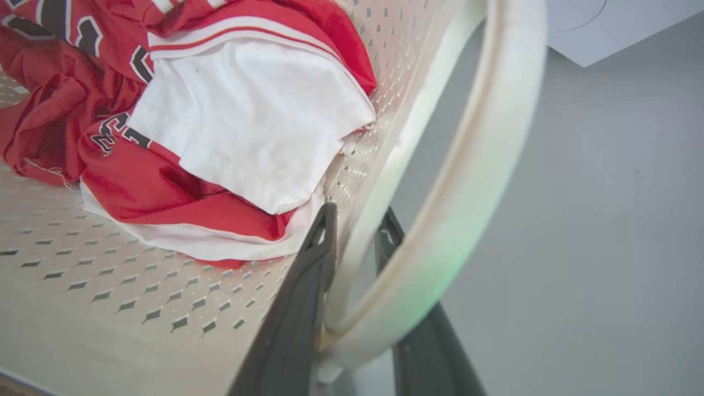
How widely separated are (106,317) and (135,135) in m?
0.119

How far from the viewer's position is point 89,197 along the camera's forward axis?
0.612 feet

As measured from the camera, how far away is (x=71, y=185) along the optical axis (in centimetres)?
19.5

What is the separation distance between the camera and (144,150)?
0.600ft

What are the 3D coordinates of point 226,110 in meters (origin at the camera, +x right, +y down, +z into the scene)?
(-0.084, -0.057, 0.184)

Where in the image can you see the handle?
[483,153]

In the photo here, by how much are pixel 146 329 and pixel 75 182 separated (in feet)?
0.508

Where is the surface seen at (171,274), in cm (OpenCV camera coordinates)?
(-10.7, 4.8, 16.1)

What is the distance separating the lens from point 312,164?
20.0 cm

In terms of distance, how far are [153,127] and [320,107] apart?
0.112m

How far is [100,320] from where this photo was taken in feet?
0.376

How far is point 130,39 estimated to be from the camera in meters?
0.192

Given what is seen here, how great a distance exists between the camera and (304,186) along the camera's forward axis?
0.653 feet

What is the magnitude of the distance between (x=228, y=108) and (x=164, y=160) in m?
0.057

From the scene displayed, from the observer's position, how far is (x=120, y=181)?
18.4 centimetres
